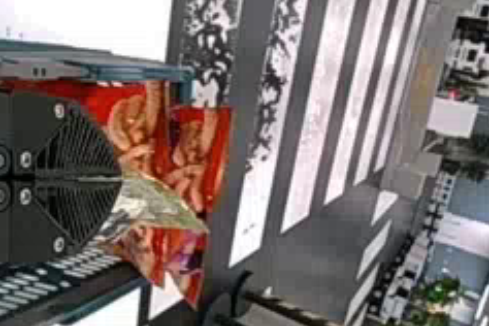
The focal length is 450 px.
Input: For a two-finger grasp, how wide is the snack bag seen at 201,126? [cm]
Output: About 4.2 centimetres.
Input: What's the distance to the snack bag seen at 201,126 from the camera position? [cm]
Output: I'd estimate 34.7 centimetres.
